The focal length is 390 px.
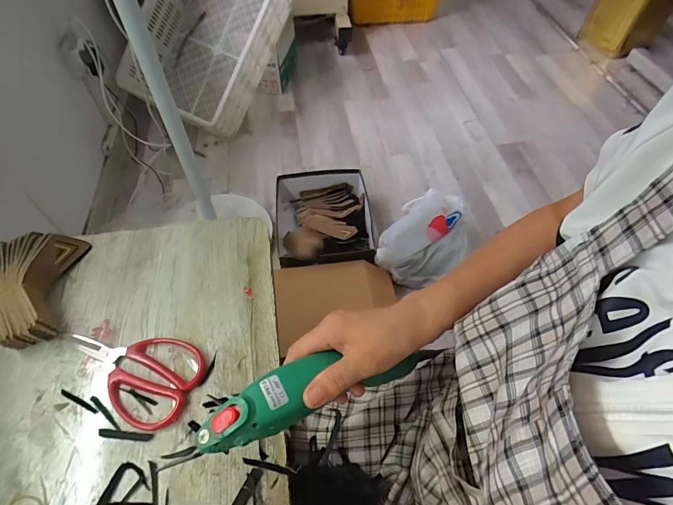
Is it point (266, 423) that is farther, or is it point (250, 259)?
point (250, 259)

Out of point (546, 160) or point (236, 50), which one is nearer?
point (546, 160)

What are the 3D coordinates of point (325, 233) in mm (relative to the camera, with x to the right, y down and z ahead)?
(-36, -55, 1168)

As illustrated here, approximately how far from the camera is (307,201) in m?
1.31

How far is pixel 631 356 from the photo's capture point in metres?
0.21

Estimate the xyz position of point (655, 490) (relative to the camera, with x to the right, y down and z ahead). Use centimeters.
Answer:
(14.3, 10.7, 17.5)

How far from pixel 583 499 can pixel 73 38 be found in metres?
1.58

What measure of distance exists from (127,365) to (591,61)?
2537mm

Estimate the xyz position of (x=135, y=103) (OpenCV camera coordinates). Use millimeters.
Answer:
(-827, -610, 1582)

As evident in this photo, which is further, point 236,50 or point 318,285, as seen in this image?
point 236,50

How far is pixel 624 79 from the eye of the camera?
188.4 centimetres

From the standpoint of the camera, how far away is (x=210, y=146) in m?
1.61

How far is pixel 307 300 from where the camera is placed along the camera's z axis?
1.07 metres

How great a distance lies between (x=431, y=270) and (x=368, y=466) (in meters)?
0.74

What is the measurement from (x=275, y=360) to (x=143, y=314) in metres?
0.18

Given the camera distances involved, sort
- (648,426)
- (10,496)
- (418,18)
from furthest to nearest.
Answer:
(418,18), (10,496), (648,426)

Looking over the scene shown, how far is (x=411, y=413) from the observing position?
0.43 m

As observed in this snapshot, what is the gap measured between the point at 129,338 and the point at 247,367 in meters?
0.15

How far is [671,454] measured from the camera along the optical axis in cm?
16.5

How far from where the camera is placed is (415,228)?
40.86 inches

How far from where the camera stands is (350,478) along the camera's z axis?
0.41 metres

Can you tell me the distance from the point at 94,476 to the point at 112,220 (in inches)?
46.18

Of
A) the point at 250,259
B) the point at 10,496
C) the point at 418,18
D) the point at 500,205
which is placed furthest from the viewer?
the point at 418,18
